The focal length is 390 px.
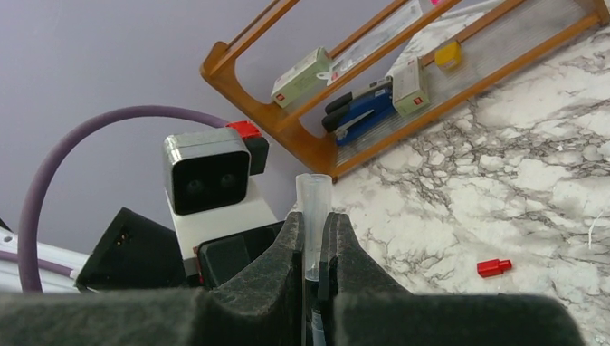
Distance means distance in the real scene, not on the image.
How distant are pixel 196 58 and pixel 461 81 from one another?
0.466 metres

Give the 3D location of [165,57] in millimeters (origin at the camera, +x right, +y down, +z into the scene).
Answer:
(-241, -200, 701)

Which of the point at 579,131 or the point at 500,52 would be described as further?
the point at 500,52

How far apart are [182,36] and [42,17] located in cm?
20.0

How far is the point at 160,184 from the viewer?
72.5 cm

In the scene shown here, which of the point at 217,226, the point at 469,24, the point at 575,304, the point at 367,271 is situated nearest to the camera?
the point at 367,271

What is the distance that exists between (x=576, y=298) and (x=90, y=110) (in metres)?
0.709

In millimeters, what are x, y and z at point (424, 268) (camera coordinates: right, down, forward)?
(145, 116, 467)

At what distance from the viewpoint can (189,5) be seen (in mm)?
708

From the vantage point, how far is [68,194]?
2.183 ft

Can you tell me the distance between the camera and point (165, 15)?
2.273 feet

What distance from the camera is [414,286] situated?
463 mm

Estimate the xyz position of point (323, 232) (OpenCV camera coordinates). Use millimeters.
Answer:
(6, 18, 123)

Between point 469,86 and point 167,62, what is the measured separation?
0.513m

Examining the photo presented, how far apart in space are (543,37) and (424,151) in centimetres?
24.3

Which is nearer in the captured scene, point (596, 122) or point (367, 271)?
point (367, 271)

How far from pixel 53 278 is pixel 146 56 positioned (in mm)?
452

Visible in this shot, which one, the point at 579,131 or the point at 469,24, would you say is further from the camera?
the point at 469,24

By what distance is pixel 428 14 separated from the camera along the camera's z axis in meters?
0.506

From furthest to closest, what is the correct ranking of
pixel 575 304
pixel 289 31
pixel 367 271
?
pixel 289 31
pixel 575 304
pixel 367 271

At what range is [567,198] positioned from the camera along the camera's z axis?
15.07 inches

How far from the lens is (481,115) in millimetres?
554

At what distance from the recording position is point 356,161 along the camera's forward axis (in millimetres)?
692
